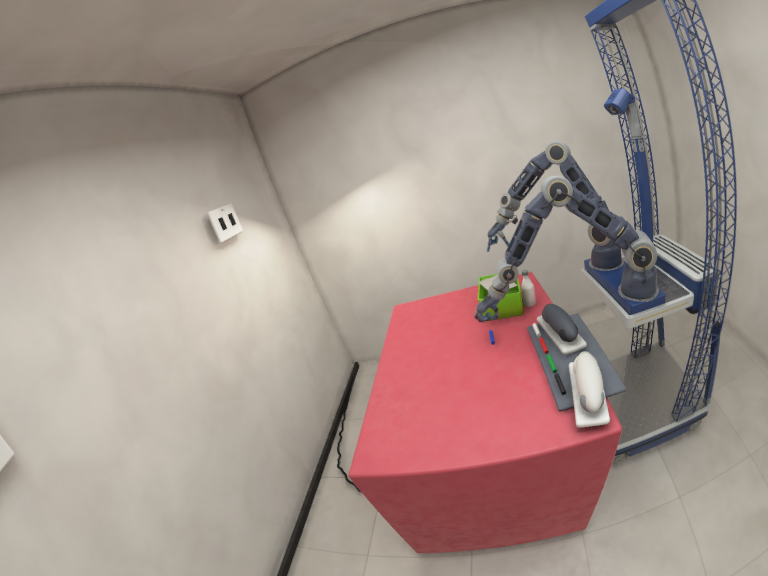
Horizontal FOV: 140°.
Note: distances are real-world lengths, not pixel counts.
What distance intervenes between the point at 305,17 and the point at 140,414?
1.971 m

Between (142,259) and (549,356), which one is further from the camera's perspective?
(142,259)

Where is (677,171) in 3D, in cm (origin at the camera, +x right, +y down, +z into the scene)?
(227.3, -90.2, 154.6)

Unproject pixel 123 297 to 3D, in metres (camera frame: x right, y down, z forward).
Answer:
(-1.001, 0.037, 0.914)

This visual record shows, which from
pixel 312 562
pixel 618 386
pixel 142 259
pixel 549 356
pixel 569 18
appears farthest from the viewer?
pixel 569 18

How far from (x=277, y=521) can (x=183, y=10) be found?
2416mm

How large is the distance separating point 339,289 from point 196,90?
1809 mm

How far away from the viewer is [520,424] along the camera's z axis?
0.757 metres

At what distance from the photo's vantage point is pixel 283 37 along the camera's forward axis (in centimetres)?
130.2

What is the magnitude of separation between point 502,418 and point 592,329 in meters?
1.706

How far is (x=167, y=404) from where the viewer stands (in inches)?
38.92

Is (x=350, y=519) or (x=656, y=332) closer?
(x=350, y=519)

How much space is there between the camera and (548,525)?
842 millimetres

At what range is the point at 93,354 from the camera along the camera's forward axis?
2.414 feet

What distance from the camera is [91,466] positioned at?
0.581 m

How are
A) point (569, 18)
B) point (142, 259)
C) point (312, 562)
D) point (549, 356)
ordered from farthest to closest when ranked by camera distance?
point (569, 18) → point (312, 562) → point (142, 259) → point (549, 356)

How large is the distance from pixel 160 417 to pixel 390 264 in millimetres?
1787

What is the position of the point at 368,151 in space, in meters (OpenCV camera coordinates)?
(-0.104, -0.919, 1.975)

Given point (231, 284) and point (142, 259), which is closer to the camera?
point (142, 259)

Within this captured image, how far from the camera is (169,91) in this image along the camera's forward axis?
48.12 inches

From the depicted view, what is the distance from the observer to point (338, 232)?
7.415 ft

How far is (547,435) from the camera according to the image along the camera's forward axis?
0.685 meters

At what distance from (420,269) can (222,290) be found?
1.377 meters
